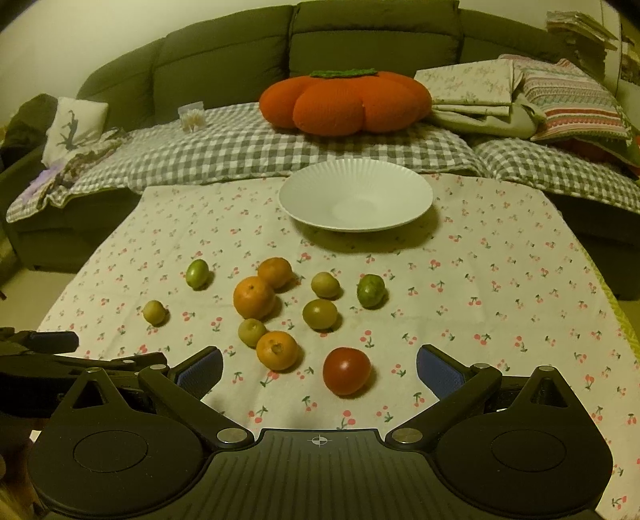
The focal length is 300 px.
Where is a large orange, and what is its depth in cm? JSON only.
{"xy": [276, 271], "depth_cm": 30.5}
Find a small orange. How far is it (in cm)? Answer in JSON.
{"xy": [254, 299], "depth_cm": 27.4}
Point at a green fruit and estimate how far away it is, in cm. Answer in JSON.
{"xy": [372, 291], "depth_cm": 28.3}
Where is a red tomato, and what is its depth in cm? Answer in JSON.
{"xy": [347, 367], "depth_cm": 21.6}
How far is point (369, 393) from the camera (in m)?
0.225
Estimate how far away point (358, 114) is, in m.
0.460
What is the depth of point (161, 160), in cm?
55.0
